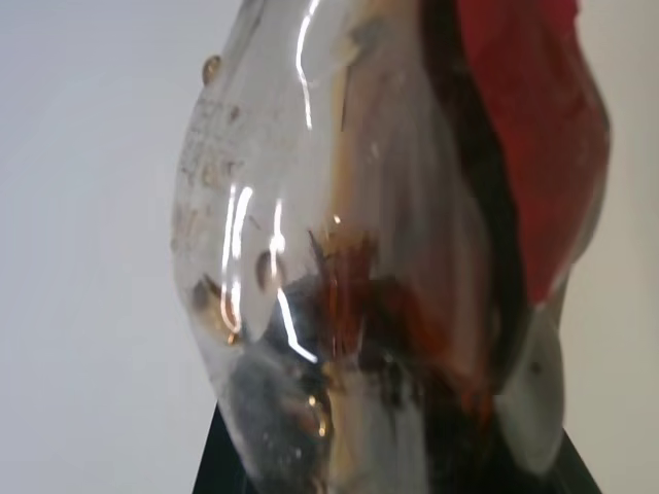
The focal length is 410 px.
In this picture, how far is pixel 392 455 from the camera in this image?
58 mm

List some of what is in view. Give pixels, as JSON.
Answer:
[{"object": "red label", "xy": [530, 135]}]

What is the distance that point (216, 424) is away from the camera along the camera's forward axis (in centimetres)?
6.8
